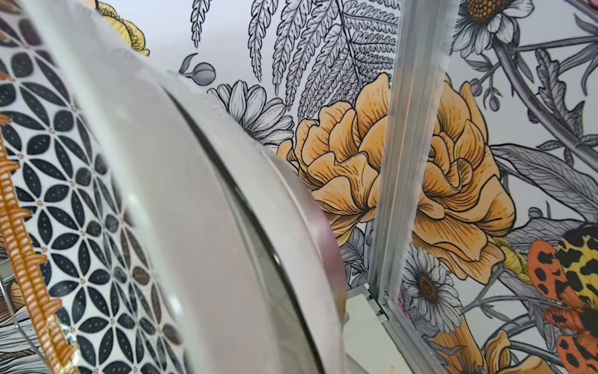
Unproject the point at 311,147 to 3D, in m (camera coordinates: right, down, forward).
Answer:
(0.012, -0.041, 0.433)

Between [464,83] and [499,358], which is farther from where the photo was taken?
[499,358]

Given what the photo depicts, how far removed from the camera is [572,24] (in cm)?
27.6

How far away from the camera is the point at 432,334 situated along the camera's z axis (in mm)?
565

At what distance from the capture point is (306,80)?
38.3cm

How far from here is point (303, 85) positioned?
38.4 centimetres

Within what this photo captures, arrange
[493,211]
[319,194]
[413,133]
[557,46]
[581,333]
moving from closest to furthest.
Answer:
[557,46]
[581,333]
[493,211]
[413,133]
[319,194]

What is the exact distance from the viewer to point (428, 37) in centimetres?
37.4

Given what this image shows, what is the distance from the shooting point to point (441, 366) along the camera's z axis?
560 millimetres

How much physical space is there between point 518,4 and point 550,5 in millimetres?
26

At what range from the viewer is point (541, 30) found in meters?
0.298

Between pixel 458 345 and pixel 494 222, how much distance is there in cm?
20.3

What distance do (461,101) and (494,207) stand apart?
0.106 metres

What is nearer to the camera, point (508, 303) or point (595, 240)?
point (595, 240)

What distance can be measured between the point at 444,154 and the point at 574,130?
0.145 meters

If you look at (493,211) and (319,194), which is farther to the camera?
(319,194)

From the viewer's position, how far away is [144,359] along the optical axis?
175mm

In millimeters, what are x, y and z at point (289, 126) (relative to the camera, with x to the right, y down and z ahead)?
(-12, -61, 403)

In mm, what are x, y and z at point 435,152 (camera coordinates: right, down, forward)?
(160, -37, 447)

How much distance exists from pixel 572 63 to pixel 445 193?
7.54 inches

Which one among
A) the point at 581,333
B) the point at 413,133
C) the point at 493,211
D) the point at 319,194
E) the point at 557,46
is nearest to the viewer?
the point at 557,46

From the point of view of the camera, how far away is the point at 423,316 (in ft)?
1.888

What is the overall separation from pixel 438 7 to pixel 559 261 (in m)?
0.242
